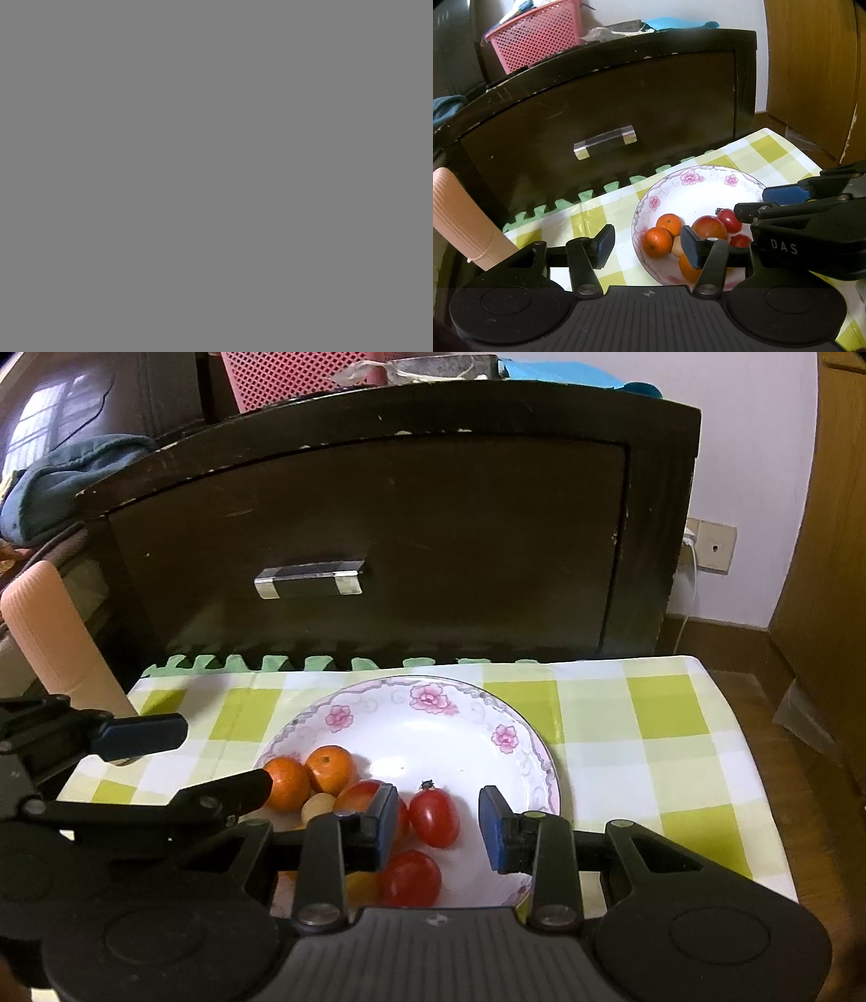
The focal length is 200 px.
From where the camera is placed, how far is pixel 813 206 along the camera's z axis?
0.285ft

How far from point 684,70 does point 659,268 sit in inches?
10.29

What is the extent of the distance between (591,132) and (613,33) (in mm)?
187

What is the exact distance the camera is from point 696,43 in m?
0.23

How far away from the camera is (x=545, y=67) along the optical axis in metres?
0.20

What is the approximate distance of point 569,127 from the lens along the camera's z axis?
264 millimetres

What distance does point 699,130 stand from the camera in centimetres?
32.7

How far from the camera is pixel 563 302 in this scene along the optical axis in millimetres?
52

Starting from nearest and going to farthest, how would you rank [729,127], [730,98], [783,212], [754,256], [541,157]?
[754,256] < [783,212] < [541,157] < [730,98] < [729,127]

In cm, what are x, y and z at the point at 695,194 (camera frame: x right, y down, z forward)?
(6.7, 1.6, 28.5)

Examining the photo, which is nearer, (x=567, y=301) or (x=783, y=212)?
(x=567, y=301)

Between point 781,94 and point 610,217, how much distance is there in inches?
33.71

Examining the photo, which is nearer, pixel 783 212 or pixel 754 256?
pixel 754 256

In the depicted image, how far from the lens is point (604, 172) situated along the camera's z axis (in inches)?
12.93

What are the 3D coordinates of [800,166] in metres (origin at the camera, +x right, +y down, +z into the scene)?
(0.268, -0.029, 0.285)

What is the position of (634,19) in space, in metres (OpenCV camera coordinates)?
(-0.045, -0.519, 0.485)

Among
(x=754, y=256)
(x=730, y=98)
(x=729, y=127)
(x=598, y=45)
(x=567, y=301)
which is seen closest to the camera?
(x=567, y=301)

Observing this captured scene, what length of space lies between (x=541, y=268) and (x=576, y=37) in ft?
1.62

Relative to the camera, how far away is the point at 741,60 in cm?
25.8

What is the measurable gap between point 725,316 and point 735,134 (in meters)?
0.36

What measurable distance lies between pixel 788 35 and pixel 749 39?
22.05 inches

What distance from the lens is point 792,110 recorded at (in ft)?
2.14

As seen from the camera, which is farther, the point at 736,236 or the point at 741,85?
the point at 741,85
